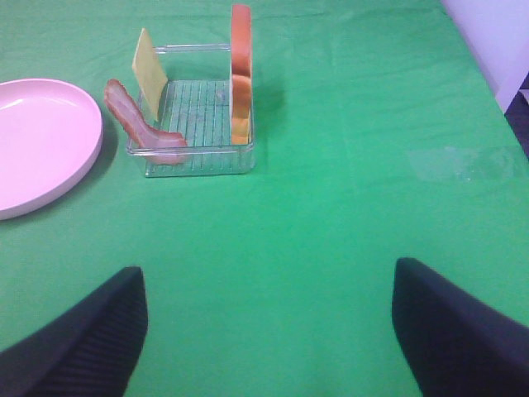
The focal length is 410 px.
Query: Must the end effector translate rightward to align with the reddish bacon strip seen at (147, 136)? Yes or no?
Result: no
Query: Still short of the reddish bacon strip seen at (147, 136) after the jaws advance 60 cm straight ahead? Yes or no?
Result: no
